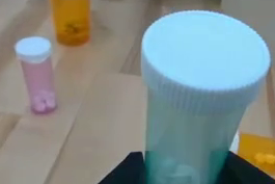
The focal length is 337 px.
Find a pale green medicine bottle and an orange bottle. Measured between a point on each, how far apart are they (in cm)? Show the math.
Pale green medicine bottle: at (202, 115), depth ≈ 6.9 cm
Orange bottle: at (69, 6), depth ≈ 34.0 cm
Gap across the image ≈ 13.6 cm
Depth gap = 34.0 − 6.9 = 27.1 cm
Straight-line distance = √(gap across the image² + depth gap²) = √(13.6² + 27.1²) = 30.3 cm
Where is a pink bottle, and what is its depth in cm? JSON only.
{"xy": [35, 74], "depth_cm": 26.0}
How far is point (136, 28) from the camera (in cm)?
40.8
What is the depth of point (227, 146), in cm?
8.4
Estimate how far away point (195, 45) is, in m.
0.071
